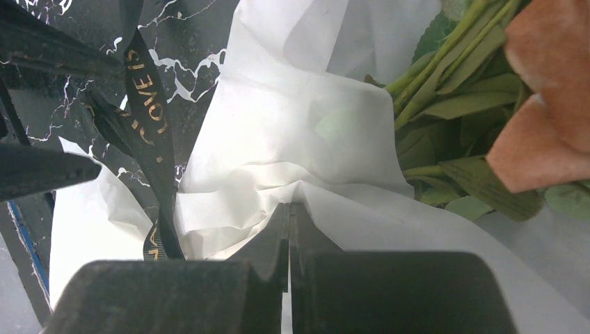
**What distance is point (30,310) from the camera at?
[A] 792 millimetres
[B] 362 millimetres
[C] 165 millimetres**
B

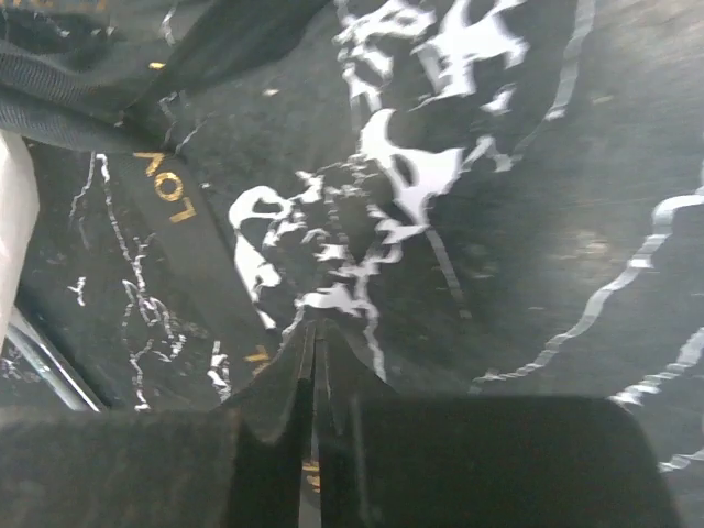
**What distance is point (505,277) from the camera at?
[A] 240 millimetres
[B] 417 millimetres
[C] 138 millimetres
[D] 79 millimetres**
C

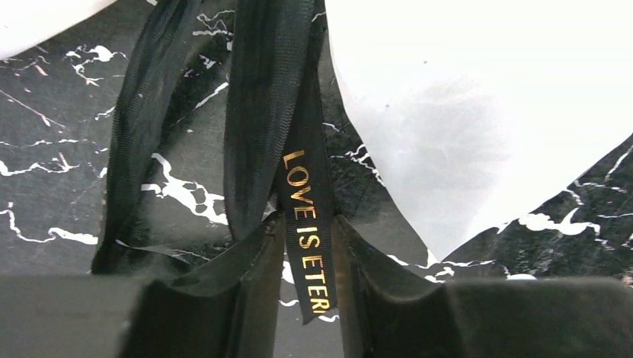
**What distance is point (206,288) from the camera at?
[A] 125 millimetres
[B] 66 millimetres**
B

